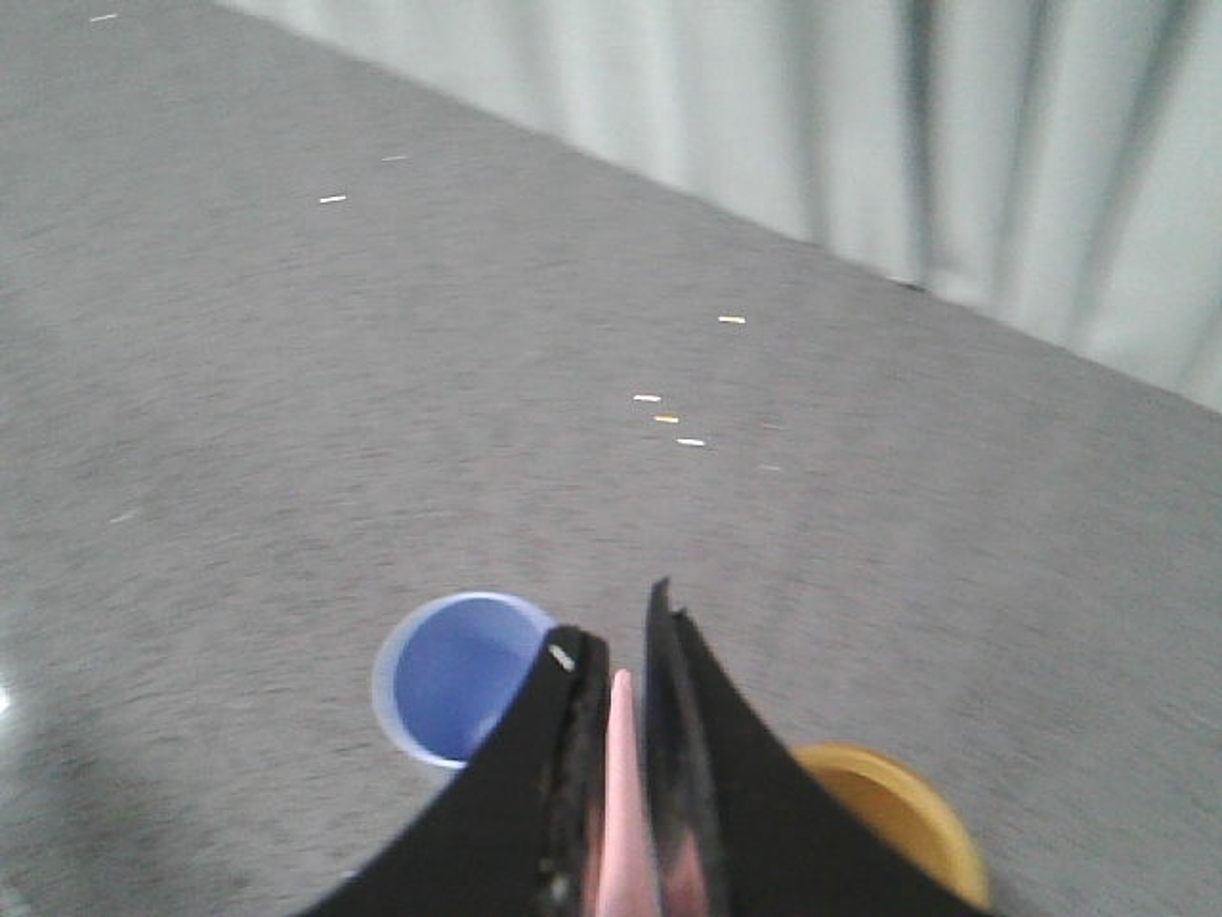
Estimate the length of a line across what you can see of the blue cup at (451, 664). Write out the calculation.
Physical size: about 7.6 cm
Opposite edges: (403, 750), (493, 592)
Size in pixels = sqrt((493 - 403)^2 + (750 - 592)^2) = 182 px
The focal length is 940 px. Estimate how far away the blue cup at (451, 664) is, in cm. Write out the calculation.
Distance from the camera = focal length * physical size / size in pixels = 940 * 7.6 / 182 = 39.3 cm
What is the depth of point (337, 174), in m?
0.805
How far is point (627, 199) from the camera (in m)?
0.767
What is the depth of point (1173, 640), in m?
0.507
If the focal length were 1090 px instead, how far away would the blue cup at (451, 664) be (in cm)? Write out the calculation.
Distance from the camera = focal length * physical size / size in pixels = 1090 * 7.6 / 182 = 45.5 cm
